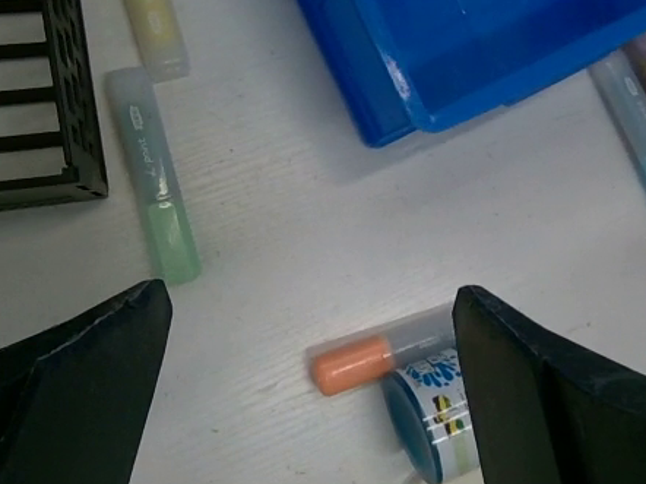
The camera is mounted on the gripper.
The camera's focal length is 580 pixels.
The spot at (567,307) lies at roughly 37.5 cm from the camera.
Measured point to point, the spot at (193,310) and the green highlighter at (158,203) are 6.3 cm apart.
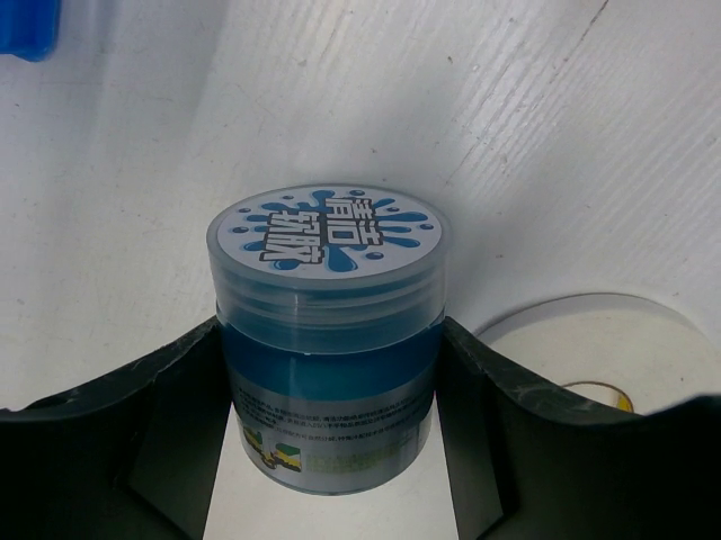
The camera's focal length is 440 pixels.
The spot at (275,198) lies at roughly 13.8 cm from the camera.
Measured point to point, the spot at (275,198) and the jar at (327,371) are 5.9 cm apart.
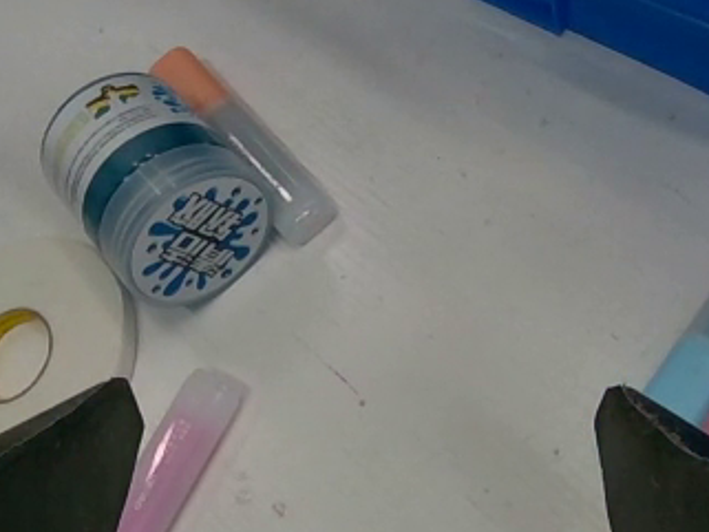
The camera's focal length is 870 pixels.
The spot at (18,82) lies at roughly 44.9 cm from the camera.
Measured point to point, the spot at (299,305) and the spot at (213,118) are 9.2 cm apart.
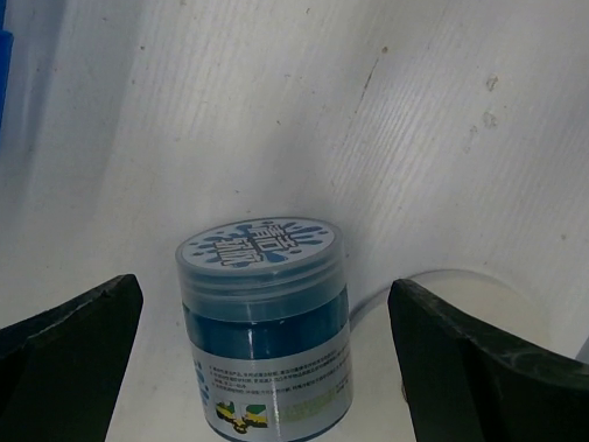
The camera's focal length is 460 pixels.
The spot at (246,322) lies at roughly 14.9 cm from the camera.
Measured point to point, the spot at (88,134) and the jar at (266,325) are 11.2 cm apart.
